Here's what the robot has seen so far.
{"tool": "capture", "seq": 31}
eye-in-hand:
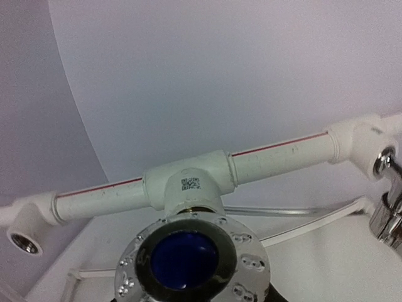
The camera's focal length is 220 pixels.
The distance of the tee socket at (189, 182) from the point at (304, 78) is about 43.8 cm.
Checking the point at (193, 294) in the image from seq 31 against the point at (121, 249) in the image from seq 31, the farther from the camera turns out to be the point at (121, 249) in the image from seq 31.
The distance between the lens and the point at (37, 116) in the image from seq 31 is 59.4 cm.
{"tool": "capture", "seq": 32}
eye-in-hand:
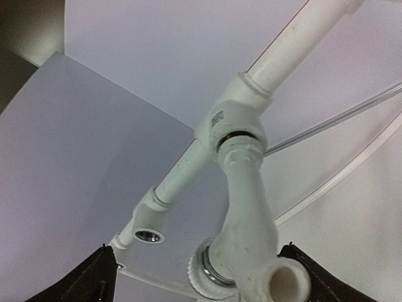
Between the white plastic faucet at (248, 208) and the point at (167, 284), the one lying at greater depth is the point at (167, 284).
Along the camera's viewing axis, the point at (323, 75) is 48.6 cm out.
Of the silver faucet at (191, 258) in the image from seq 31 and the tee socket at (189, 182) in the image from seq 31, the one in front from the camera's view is the silver faucet.
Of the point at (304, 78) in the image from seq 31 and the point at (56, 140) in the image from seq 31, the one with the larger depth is the point at (56, 140) in the image from seq 31.
